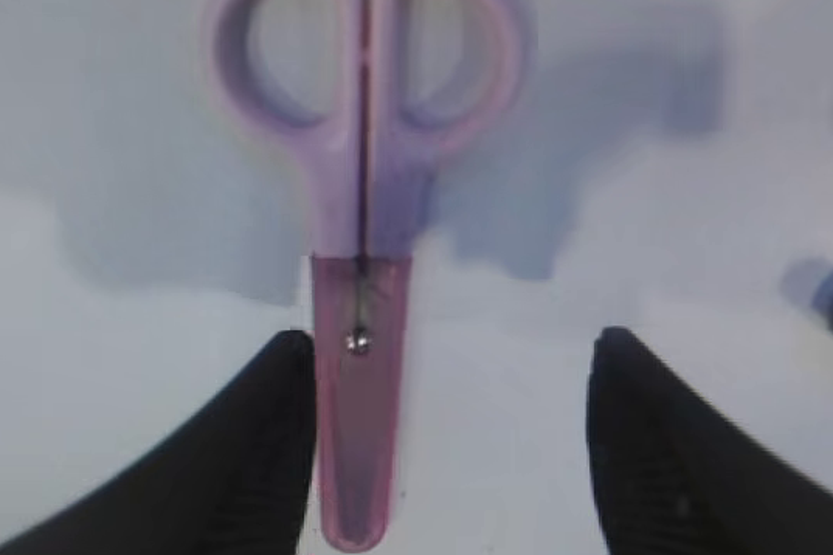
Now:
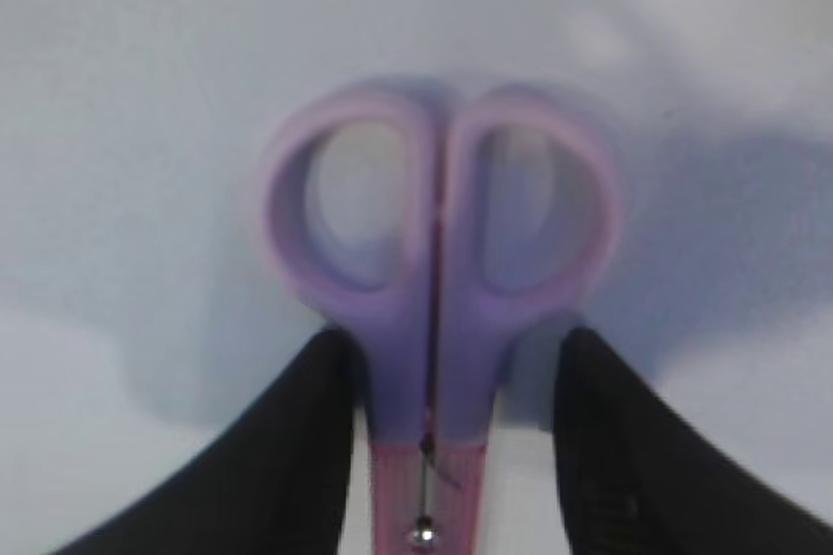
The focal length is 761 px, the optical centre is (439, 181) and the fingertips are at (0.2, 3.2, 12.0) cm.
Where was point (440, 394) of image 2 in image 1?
[371, 216]
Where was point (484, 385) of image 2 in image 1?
[408, 206]
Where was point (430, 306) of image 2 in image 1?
[360, 138]
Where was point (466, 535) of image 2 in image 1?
[396, 338]
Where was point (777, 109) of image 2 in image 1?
out of view
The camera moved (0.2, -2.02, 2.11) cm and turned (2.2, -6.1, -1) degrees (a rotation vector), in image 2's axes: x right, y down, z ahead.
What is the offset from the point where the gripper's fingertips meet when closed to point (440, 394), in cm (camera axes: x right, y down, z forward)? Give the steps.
In image 1: (371, 216)
Lens distortion: small
Without the rotation = (371, 216) rotated by (-2.2, 6.1, 1) degrees = (451, 245)
Parallax in y = 245 - 394 = -149 px
Pixels from centre = 245 - 181 = 64 px
Depth = (focal length * move down - pixels from centre * move ahead) / parallax = (761 * (-2.02) - 64 * 2.11) / (-149) = (-1537.22 - 135.04) / (-149) = -1672.26 / (-149) = 11.2 cm
Right of the camera = (x - centre x) * depth / focal length = (440 - 439) * 11.2 / 761 = 0.0 cm
Down from the camera = (y - centre y) * depth / focal length = (394 - 181) * 11.2 / 761 = 3.1 cm
Offset = (right, down, depth) - fingertips = (0.0, 3.1, 11.2) - (0.2, 3.2, 12.0) = (-0.2, -0.1, -0.8) cm
Would closing now pinch that exact spot? yes
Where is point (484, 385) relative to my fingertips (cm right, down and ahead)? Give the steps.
In image 1: (408, 206)
Lens distortion: small
Without the rotation = (408, 206) rotated by (-2.2, 6.1, 1) degrees = (488, 236)
Parallax in y = 236 - 385 = -149 px
Pixels from centre = 236 - 181 = 55 px
Depth = (focal length * move down - pixels from centre * move ahead) / parallax = (761 * (-2.02) - 55 * 2.11) / (-149) = (-1537.22 - 116.05) / (-149) = -1653.27 / (-149) = 11.1 cm
Right of the camera = (x - centre x) * depth / focal length = (484 - 439) * 11.1 / 761 = 0.7 cm
Down from the camera = (y - centre y) * depth / focal length = (385 - 181) * 11.1 / 761 = 3.0 cm
Offset = (right, down, depth) - fingertips = (0.7, 3.0, 11.1) - (0.2, 3.2, 12.0) = (0.5, -0.2, -0.9) cm
Would closing now pinch that exact spot? yes
